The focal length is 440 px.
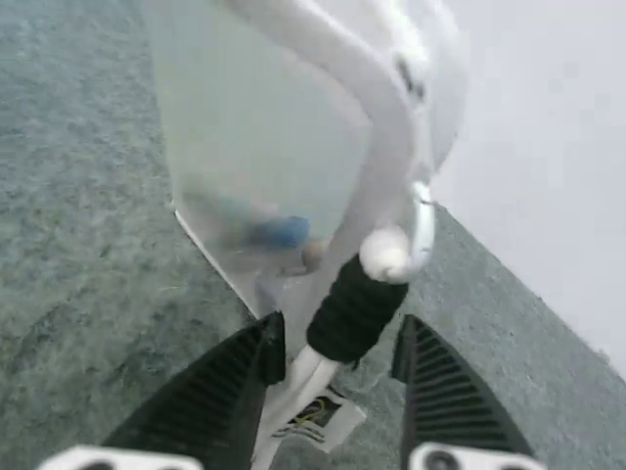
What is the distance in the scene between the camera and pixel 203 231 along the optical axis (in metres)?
0.25

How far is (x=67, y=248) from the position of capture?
228 millimetres

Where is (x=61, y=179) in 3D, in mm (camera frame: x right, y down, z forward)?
(-148, -32, 252)

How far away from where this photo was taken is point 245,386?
10.0 centimetres

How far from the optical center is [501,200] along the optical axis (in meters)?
0.39

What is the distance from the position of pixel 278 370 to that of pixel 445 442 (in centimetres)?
5.8

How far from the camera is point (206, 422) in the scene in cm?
8.6

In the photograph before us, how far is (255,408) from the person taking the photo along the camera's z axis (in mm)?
108

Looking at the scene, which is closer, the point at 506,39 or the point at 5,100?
the point at 5,100

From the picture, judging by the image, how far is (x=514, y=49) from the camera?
1.183ft

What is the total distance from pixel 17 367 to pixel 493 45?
1.288ft

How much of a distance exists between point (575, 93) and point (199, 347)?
32.7 cm

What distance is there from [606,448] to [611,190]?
0.19m

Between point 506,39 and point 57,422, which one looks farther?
point 506,39

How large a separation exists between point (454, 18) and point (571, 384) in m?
0.32

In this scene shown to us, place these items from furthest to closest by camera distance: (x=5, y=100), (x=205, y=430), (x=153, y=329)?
(x=5, y=100)
(x=153, y=329)
(x=205, y=430)

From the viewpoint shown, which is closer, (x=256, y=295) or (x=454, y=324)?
(x=256, y=295)

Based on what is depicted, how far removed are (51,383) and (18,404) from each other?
14 mm

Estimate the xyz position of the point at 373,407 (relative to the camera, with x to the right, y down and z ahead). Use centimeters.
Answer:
(2.8, 9.6, 24.6)

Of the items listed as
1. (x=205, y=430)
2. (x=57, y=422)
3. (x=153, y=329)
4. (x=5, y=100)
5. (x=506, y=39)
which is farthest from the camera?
(x=506, y=39)

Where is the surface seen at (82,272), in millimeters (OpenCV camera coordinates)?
(-121, 19, 223)

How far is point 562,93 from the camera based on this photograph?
346 mm

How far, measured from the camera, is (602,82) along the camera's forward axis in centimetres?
32.7
